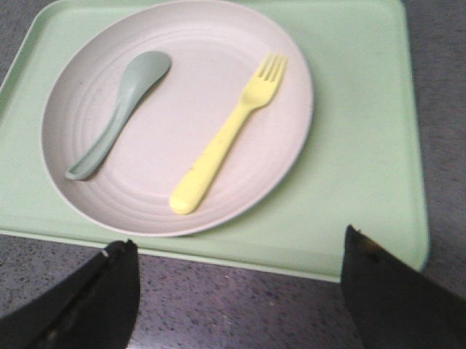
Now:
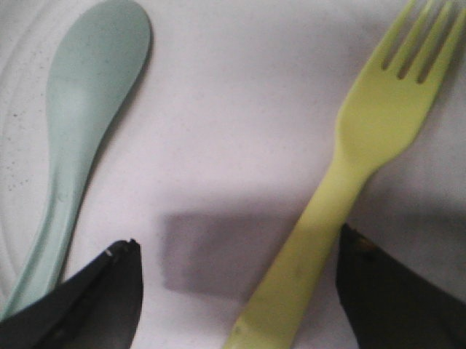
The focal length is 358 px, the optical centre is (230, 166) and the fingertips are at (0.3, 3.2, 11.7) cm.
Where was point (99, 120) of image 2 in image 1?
[143, 86]
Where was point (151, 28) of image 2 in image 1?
[170, 61]
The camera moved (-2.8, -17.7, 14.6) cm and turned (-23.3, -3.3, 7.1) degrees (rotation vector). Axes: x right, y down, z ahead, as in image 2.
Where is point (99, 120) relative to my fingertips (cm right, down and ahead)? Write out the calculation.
Match in image 1: (143, 86)
Lens distortion: small
Corrected for the turn = (143, 86) rotated by (23.3, 3.3, -7.1) degrees = (129, -76)
Shift in y = -76 - 120 = -196 px
Pixels from centre = -76 - 166 = -242 px
Depth = (focal length * move down - pixels from centre * move ahead) / shift = (358 * (-17.7) - (-242) * 14.6) / (-196) = (-6336.6 - (-3533.2)) / (-196) = -2803.4 / (-196) = 14.3 cm
Right of the camera = (x - centre x) * depth / focal length = (99 - 230) * 14.3 / 358 = -5.2 cm
Down from the camera = (y - centre y) * depth / focal length = (120 - 166) * 14.3 / 358 = -1.8 cm
Offset = (right, down, depth) - fingertips = (-5.2, -1.8, 14.3) - (0.3, 3.2, 11.7) = (-5.5, -5.0, 2.6) cm
Would the fingertips close on that exact spot? no
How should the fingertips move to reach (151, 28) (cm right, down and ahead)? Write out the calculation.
Match in image 1: (170, 61)
Lens distortion: small
Corrected for the turn = (170, 61) rotated by (23.3, 3.3, -7.1) degrees = (154, -118)
Shift in y = -118 - 28 = -146 px
Pixels from centre = -118 - 166 = -284 px
Depth = (focal length * move down - pixels from centre * move ahead) / shift = (358 * (-17.7) - (-284) * 14.6) / (-146) = (-6336.6 - (-4146.4)) / (-146) = -2190.2 / (-146) = 15.0 cm
Right of the camera = (x - centre x) * depth / focal length = (151 - 230) * 15.0 / 358 = -3.3 cm
Down from the camera = (y - centre y) * depth / focal length = (28 - 166) * 15.0 / 358 = -5.8 cm
Offset = (right, down, depth) - fingertips = (-3.3, -5.8, 15.0) - (0.3, 3.2, 11.7) = (-3.6, -9.0, 3.3) cm
Would the fingertips close on that exact spot? no
